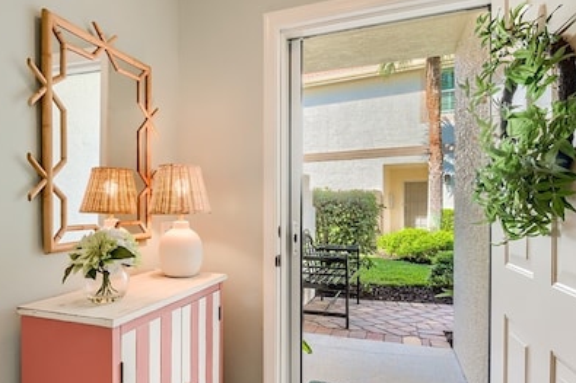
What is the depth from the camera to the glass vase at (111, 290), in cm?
122.4
